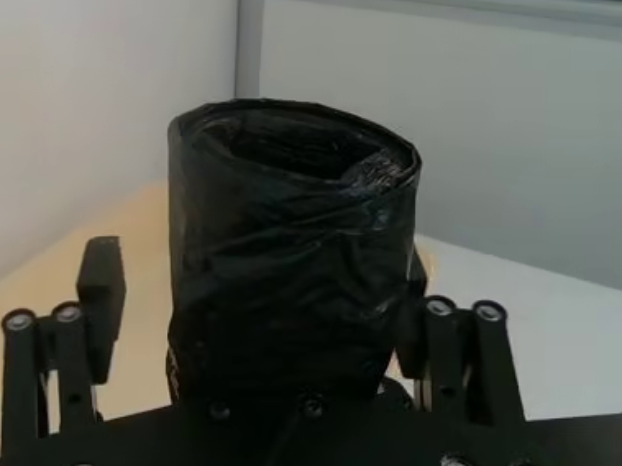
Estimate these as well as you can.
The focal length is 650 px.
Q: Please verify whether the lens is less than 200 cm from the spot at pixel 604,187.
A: Yes
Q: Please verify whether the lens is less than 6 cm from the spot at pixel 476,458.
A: No
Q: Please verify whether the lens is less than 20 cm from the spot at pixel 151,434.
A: Yes
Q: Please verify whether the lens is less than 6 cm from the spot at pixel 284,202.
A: No
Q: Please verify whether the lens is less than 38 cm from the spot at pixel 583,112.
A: No
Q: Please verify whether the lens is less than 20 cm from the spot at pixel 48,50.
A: No
